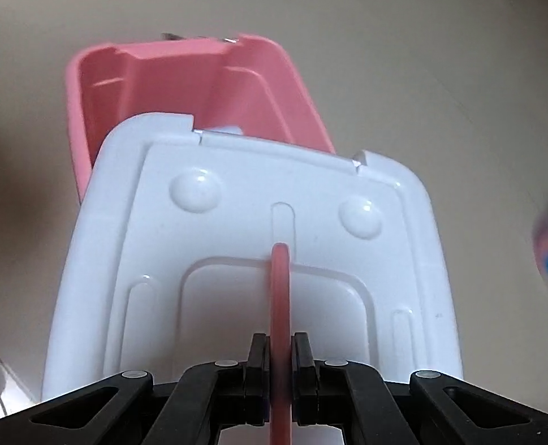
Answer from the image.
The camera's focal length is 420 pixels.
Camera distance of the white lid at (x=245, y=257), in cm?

15.4

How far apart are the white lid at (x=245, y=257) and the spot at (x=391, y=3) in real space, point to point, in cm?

75.3

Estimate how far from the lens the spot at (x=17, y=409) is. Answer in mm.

285

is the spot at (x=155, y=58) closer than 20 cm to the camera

no

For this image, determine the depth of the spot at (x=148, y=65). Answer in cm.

29.2

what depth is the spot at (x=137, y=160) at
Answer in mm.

161

